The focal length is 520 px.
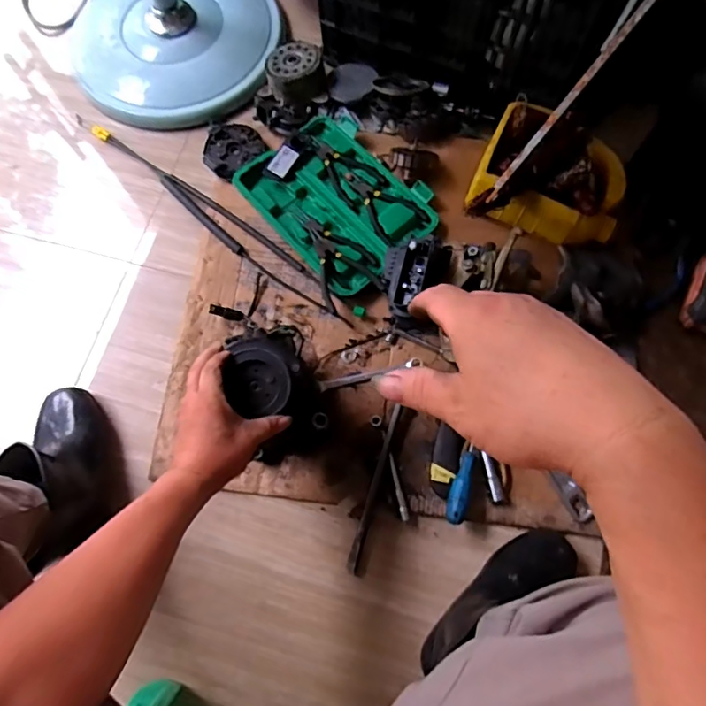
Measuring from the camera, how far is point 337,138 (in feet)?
3.004

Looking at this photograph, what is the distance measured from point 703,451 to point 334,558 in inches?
23.26

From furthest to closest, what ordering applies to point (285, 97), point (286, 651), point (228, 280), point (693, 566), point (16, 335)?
point (16, 335)
point (285, 97)
point (228, 280)
point (286, 651)
point (693, 566)

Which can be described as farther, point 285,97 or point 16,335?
point 16,335

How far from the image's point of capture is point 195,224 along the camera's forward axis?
2.881 feet

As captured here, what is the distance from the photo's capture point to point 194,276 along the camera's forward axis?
0.852m

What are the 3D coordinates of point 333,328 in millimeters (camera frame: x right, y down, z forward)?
(-30, -38, 818)

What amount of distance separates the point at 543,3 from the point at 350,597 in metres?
0.876

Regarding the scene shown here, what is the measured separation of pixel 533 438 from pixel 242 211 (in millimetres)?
786

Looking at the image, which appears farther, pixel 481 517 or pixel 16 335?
pixel 16 335

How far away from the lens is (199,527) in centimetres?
72.4

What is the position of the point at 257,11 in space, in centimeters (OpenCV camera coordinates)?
(-19.0, -67.5, 103.7)

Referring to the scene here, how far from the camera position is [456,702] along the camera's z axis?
13.40 inches

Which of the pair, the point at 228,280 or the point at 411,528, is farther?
the point at 228,280

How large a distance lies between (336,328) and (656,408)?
0.633 meters

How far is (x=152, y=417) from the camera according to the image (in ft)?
2.552

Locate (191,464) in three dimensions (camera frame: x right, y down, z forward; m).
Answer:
(-0.153, 0.105, 0.495)

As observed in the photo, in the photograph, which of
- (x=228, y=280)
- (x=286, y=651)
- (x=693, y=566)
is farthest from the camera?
(x=228, y=280)

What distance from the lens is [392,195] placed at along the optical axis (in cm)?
87.7

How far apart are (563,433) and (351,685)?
609mm

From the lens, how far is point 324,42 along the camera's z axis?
1.008 m

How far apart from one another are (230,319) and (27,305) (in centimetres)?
55.6

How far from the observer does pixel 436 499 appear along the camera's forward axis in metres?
0.736
